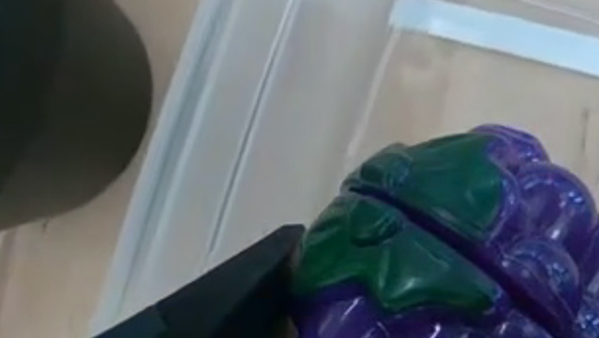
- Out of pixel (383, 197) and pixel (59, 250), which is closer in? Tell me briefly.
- That's pixel (383, 197).
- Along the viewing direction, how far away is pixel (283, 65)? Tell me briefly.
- Estimated at 21.1 centimeters.
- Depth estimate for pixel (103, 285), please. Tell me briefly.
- Estimated at 22.0 centimeters.
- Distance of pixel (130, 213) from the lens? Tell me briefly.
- I'd estimate 21.9 centimeters.
